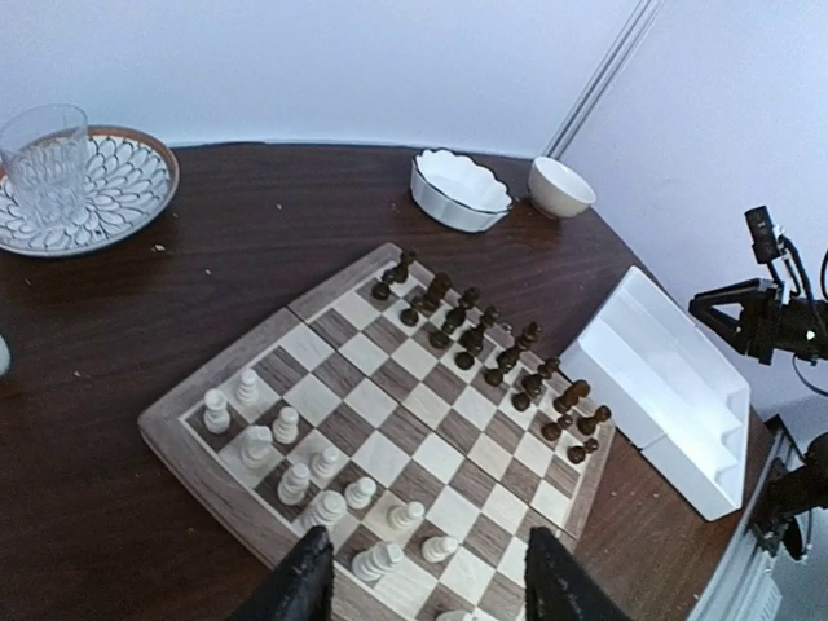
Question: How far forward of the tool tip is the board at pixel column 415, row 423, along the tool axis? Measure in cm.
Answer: 18.6

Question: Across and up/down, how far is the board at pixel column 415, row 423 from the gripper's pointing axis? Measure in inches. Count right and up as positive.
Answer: -0.4, -4.1

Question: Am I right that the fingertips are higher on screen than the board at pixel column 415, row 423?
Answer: no

